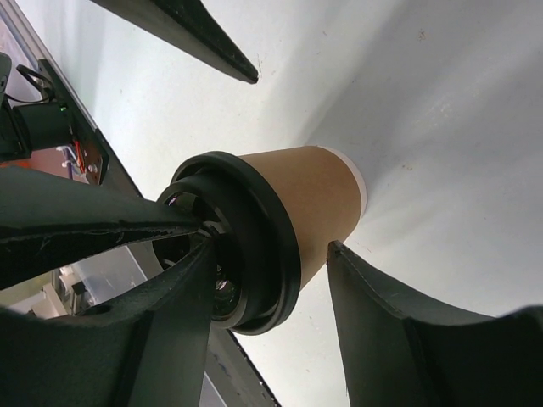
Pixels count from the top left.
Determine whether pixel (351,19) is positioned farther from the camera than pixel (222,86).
No
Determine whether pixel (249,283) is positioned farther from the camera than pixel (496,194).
No
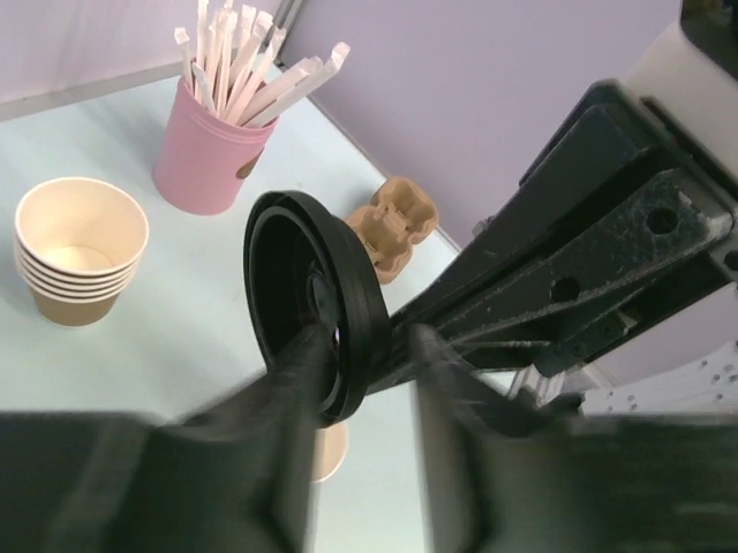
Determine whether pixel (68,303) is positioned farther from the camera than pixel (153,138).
No
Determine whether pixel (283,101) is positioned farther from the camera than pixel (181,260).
No
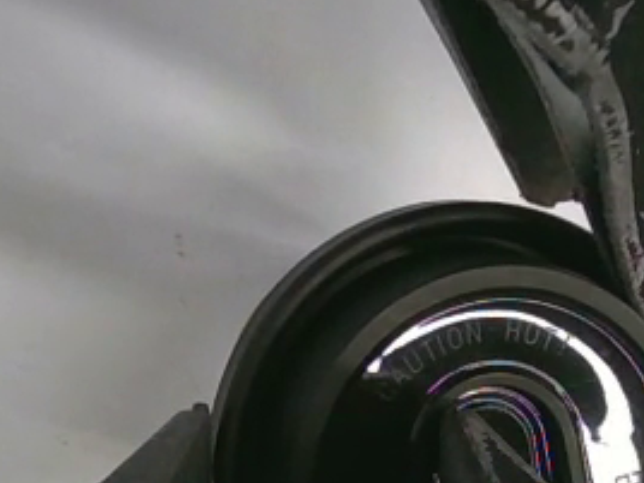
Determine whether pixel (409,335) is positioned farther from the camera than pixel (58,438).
No
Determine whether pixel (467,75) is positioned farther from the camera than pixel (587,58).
Yes
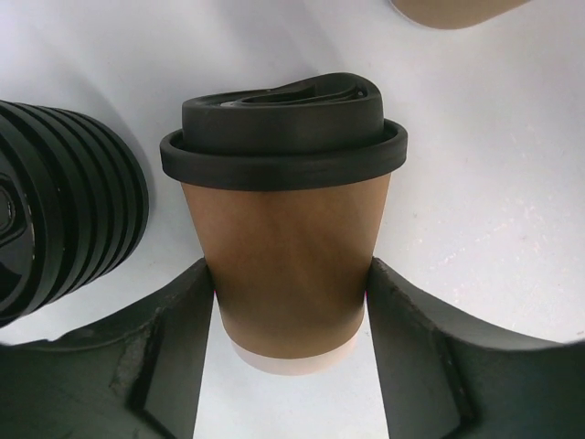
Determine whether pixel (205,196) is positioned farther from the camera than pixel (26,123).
No
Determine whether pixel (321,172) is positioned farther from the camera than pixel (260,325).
No
